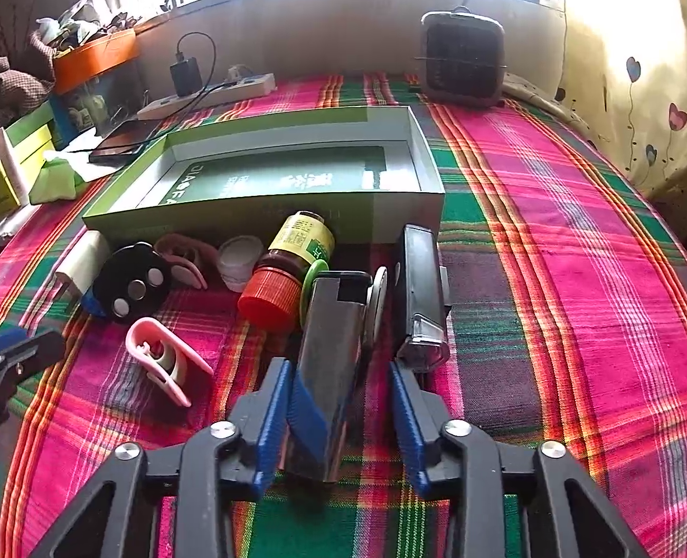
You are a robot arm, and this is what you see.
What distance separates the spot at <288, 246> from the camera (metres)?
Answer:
Estimated at 0.144 metres.
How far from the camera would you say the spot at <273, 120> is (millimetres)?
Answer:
Roughly 267 millimetres.
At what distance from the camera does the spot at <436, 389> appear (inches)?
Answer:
The depth is 4.8 inches.
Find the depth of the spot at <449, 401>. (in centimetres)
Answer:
I'd estimate 11.8 centimetres.
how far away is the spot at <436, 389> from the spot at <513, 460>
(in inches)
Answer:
Close to 2.2 inches.
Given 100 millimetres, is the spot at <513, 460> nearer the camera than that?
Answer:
Yes.
